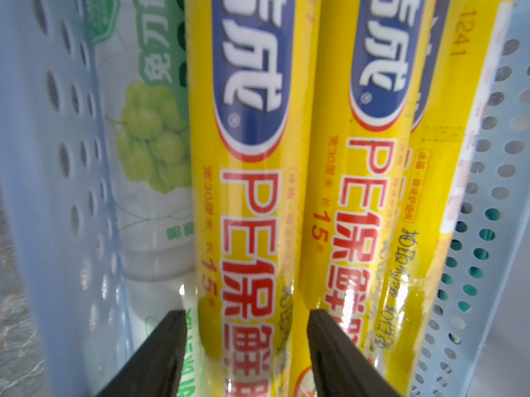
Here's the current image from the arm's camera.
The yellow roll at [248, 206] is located 6 cm from the end effector's fingertips.
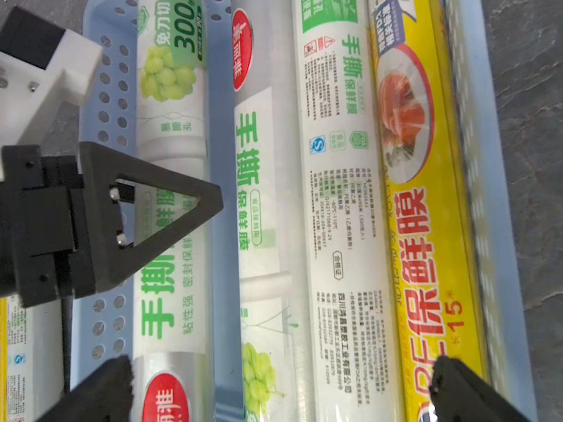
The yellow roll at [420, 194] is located 11 cm from the end effector's fingertips.
